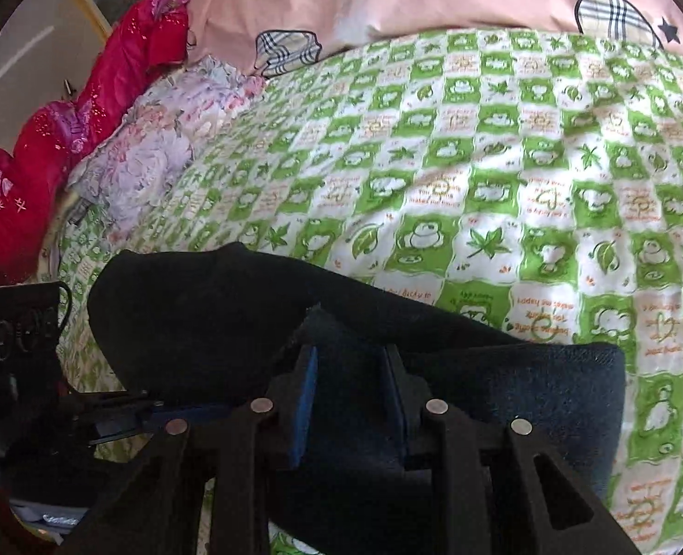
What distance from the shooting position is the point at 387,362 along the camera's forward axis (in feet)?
0.34

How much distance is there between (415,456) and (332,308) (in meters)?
0.10

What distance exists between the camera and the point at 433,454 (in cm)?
6.4

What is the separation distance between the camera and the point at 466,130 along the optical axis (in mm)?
196

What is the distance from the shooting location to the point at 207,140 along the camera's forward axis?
16.52 inches

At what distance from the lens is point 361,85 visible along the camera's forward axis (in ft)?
0.90

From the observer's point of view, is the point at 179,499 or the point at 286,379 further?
the point at 286,379

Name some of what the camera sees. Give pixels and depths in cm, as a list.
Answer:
- floral pillow (150, 144): 38.7 cm
- bed (489, 168): 17.0 cm

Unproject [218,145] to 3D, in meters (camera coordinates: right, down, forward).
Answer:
(-0.191, -0.205, 0.384)

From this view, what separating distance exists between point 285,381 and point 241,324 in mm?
92

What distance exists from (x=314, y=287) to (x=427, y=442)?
0.11m

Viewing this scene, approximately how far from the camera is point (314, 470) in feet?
0.34

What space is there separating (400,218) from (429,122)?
4.43 inches

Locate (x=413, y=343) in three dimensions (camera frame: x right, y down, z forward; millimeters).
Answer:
(33, 30, 126)

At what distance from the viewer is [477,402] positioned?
0.10 m

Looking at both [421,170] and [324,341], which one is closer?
[324,341]

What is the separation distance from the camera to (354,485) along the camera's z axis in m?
0.10

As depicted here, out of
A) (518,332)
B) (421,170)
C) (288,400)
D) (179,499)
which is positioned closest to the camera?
(179,499)
